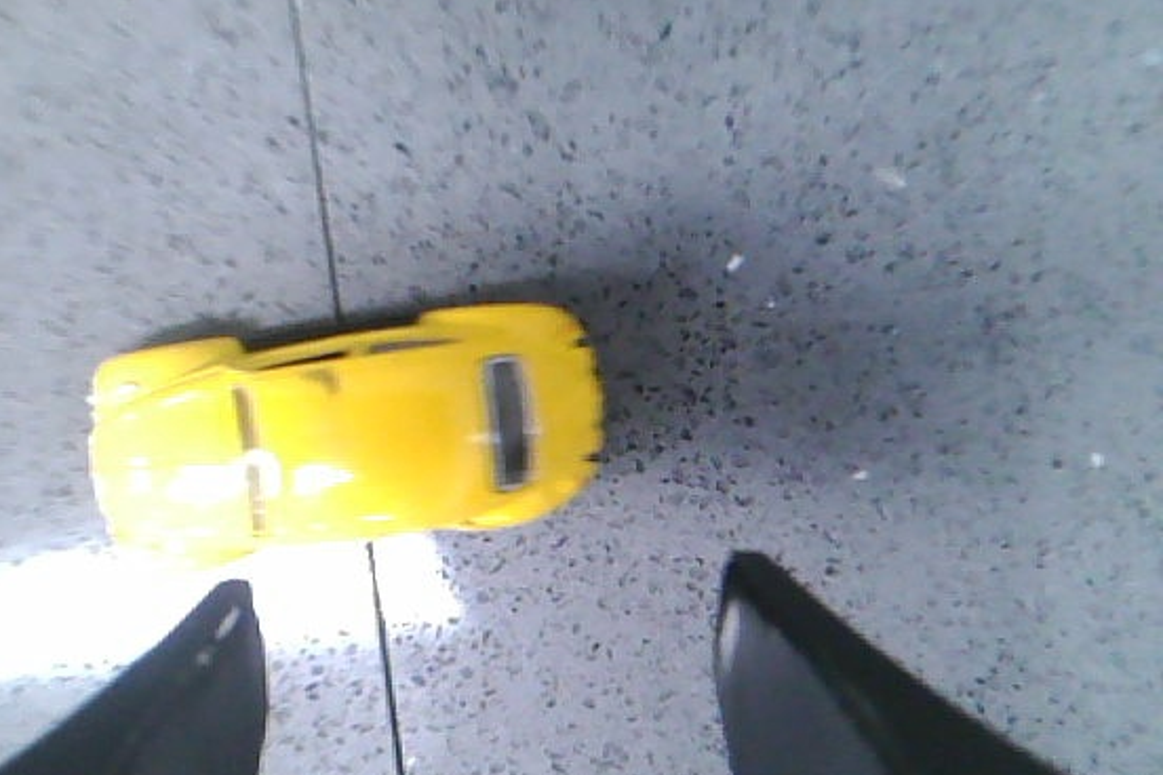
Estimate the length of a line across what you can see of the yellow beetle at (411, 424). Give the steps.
Real size ≈ 10.2 cm
Opposite edges: (90, 464), (600, 402)
Size in pixels = √((600 − 90)² + (464 − 402)²) = 514 px
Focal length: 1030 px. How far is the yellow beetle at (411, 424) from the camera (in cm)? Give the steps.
Depth = focal length × real size / size in pixels = 1030 × 10.2 / 514 = 20.4 cm
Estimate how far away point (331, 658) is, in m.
0.234
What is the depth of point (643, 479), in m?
0.233
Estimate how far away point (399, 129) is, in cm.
22.8
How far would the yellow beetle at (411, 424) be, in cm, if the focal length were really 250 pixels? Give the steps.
Depth = focal length × real size / size in pixels = 250 × 10.2 / 514 = 5.0 cm
